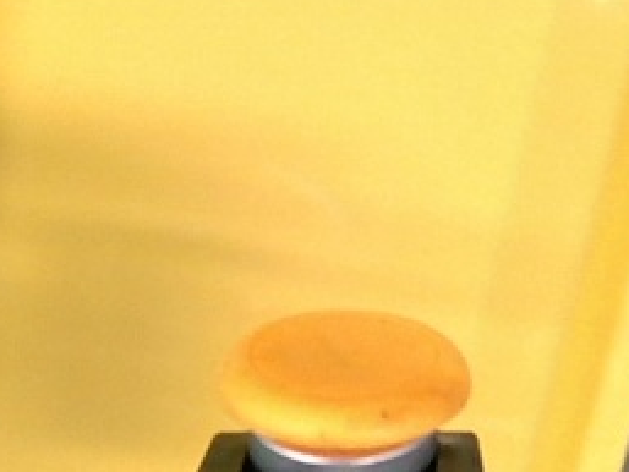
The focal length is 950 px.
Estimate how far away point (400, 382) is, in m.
0.139
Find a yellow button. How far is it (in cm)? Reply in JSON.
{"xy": [321, 382], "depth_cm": 13.8}
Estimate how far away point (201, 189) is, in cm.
32.5
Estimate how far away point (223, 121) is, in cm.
31.9
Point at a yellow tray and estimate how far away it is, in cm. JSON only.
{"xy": [223, 55], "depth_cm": 31.4}
